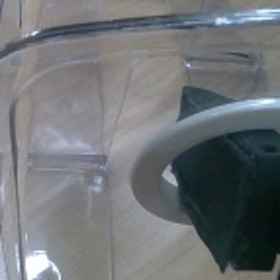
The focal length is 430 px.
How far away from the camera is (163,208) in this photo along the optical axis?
10.4 centimetres

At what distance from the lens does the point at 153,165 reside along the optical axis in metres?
0.095

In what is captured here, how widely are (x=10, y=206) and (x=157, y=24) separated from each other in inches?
2.14

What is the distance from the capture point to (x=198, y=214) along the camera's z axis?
0.329 feet

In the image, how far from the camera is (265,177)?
3.21 inches

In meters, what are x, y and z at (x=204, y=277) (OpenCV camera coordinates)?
(0.027, 0.060, 0.197)

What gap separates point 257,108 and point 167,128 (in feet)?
0.056

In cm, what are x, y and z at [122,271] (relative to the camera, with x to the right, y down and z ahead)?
(-0.8, 5.7, 18.8)

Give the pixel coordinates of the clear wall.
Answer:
(63, 85)

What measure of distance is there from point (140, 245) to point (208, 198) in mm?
108

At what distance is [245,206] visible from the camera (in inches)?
3.31

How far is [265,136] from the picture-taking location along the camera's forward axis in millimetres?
87

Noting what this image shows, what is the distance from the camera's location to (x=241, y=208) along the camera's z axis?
8.5 cm

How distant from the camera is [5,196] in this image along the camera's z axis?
95mm
